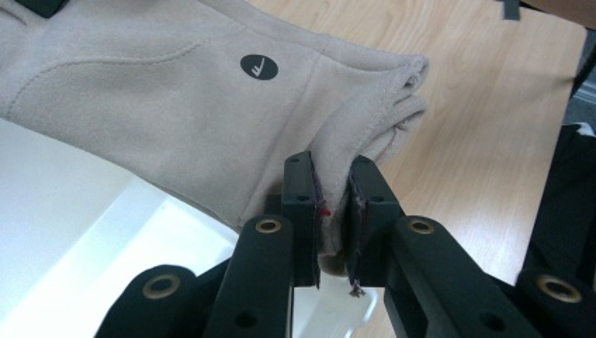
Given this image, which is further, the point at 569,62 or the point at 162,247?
the point at 569,62

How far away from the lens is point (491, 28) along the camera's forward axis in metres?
0.424

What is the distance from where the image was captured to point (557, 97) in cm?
36.3

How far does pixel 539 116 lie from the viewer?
35.3 centimetres

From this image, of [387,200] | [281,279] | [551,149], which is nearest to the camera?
[281,279]

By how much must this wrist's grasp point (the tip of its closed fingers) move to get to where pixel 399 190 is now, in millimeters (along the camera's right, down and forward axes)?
(98, 15, 209)

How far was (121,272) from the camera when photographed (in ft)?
0.974

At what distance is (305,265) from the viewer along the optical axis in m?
0.080

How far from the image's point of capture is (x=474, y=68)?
1.296ft

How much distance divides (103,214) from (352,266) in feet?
1.102

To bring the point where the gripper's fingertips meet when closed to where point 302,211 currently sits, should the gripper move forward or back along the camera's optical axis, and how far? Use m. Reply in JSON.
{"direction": "back", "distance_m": 0.036}

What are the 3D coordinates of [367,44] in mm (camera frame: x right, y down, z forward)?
(98, -176, 430)

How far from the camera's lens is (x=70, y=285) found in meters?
0.296

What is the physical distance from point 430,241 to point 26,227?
0.361 metres

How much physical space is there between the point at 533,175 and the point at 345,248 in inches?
12.89

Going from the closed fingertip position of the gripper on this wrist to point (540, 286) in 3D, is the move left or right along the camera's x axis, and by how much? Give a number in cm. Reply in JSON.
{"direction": "right", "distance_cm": 3.6}

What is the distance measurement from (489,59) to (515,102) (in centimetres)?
7.2

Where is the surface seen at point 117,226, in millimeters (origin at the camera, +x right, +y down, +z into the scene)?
(-192, 60, 322)

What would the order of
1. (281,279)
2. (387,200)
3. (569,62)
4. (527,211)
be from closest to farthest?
(281,279) < (387,200) < (527,211) < (569,62)

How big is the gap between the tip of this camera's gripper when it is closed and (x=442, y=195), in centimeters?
24.8

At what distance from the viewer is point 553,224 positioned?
0.349 meters

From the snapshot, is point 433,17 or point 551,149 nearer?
point 551,149

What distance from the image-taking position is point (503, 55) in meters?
0.400

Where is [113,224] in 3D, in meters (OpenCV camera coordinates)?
(-0.198, 0.059, 0.324)

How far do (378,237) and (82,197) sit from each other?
0.357m

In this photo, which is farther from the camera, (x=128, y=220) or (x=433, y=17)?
(x=433, y=17)

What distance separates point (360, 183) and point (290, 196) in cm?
2.1
